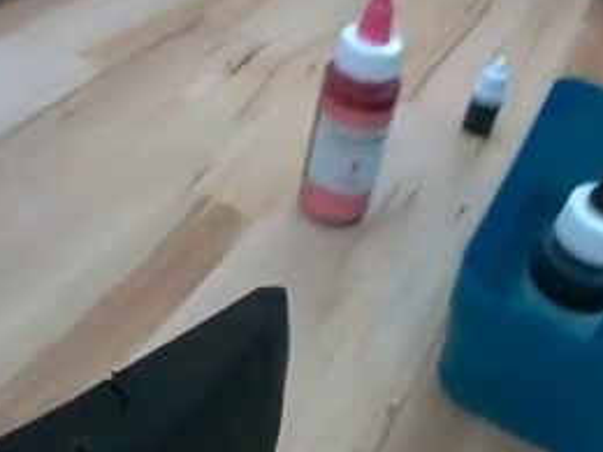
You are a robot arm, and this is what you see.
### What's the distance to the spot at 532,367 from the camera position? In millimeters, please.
It's about 263 millimeters away.

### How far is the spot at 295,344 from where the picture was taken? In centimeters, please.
Approximately 31.3 centimeters.

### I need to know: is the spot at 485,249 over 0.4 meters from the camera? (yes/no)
No

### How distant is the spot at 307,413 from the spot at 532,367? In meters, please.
0.086 meters or so.

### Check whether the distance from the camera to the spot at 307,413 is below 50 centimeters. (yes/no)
Yes

